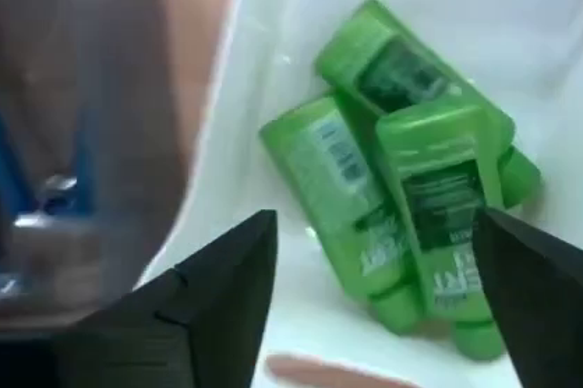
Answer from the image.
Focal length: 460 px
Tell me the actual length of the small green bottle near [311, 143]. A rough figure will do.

My estimate is 4 in.

